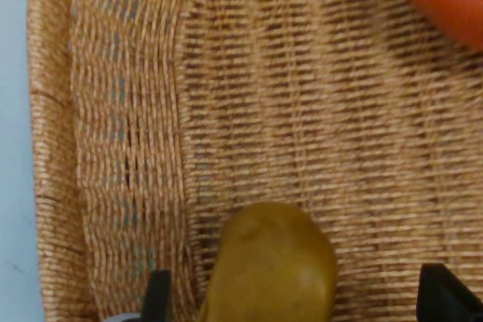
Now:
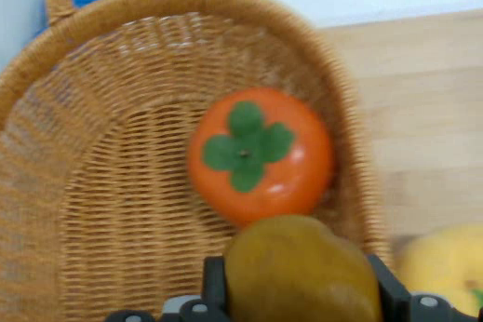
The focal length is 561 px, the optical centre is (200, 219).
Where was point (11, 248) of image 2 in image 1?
[118, 96]
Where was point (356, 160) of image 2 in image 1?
out of view
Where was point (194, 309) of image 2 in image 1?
on the gripper
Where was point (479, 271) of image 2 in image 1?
out of view
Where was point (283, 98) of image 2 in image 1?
out of view
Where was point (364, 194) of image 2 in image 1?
out of view
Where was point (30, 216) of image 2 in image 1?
[137, 53]
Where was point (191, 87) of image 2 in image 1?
out of view
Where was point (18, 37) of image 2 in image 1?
out of view
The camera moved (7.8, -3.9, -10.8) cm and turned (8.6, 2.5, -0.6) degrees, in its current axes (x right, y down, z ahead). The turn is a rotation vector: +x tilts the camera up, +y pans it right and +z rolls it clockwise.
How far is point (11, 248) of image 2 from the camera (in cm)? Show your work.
In image 1: (118, 96)
Lens distortion: small
Corrected for the turn = (118, 96) rotated by (-8.6, -2.5, 0.6) degrees = (96, 181)
Disparity in x = 96 − 11 = 85 px
Pixels from centre = 96 − 200 = -104 px
Depth = (focal length × move right − pixels from centre × move ahead) ÷ disparity = (561 × 7.8 − (-104) × (-10.8)) ÷ 85 = (4375.8 − 1123.2) ÷ 85 = 3252.6 ÷ 85 = 38.3 cm
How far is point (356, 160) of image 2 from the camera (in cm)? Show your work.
In image 1: out of view, so can't triangulate
Estimated depth ≈ 30.4 cm
